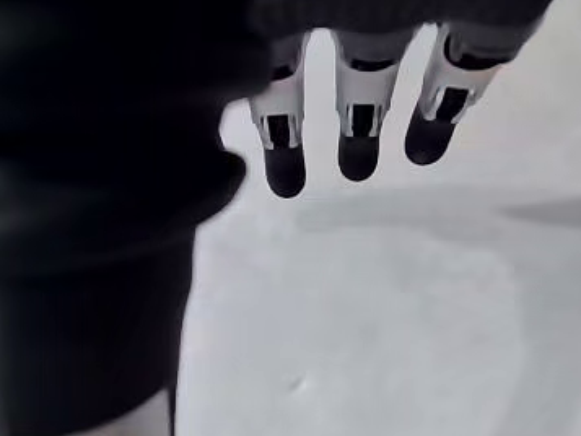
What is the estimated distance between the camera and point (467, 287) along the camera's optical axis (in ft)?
0.649

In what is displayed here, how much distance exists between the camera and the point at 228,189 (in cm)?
6.2

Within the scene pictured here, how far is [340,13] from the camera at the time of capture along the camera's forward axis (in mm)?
68

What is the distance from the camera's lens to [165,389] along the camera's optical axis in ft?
0.223

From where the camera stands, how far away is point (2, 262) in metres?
0.046

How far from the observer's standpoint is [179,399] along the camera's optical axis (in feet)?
0.538

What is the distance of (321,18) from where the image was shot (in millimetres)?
67

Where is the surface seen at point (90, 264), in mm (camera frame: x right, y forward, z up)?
(-20, 50, -5)

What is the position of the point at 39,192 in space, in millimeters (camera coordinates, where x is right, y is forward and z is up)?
(-23, 46, 2)

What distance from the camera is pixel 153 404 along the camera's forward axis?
0.209ft

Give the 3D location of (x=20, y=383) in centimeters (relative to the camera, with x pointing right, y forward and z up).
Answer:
(-2.9, 5.2, -1.8)

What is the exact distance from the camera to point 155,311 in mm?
58
